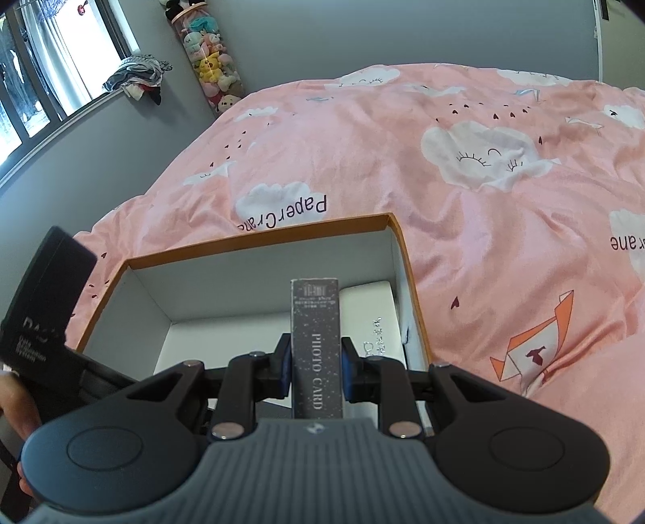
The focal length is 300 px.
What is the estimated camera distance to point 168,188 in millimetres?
633

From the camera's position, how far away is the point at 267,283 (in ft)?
1.037

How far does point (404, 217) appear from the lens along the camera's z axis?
1.115 ft

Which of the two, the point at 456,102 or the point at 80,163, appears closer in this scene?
the point at 456,102

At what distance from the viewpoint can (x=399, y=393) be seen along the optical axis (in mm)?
74

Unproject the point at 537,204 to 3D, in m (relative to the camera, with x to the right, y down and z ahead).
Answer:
(0.269, -0.083, 0.292)

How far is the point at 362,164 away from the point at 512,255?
223mm

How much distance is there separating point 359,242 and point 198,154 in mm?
678

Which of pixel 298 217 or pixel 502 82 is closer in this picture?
pixel 298 217

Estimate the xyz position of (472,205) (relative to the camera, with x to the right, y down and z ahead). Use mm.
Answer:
(178, -77, 310)

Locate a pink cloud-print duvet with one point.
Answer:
(483, 181)

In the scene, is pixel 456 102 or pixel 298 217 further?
pixel 456 102

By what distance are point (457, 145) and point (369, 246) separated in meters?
0.275

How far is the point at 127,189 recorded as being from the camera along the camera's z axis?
1338 mm

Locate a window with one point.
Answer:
(48,72)

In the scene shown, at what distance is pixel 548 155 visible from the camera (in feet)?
1.167

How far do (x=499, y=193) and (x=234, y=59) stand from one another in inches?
79.64

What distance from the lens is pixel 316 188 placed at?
389 millimetres

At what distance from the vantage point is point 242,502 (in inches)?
1.41

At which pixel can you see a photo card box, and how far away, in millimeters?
(317,346), 123 millimeters
